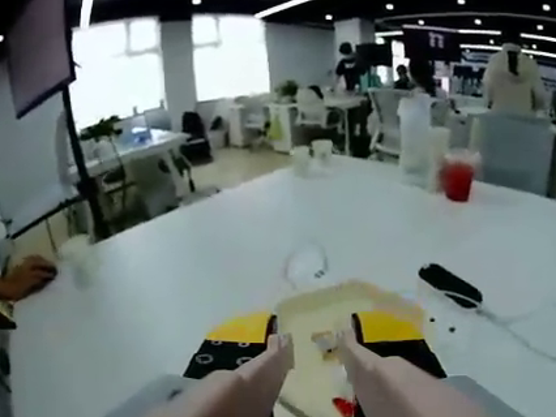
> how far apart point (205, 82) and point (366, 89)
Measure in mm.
around 2997 mm
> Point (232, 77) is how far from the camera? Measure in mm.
around 5034 mm
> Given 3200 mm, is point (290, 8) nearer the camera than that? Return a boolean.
false
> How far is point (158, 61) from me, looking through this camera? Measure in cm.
around 404.2 cm
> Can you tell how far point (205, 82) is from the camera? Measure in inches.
around 186.3 in
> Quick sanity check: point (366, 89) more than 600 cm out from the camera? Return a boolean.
false
